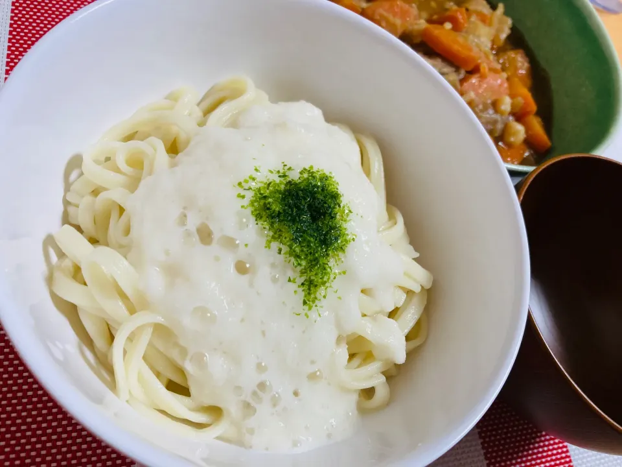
To grasp the white foamy sauce located at <252, 278>, what opening width is needed?
around 9.2 cm
How far does the camera sit from the white foamy sauce located at <252, 278>?
around 29.0 cm
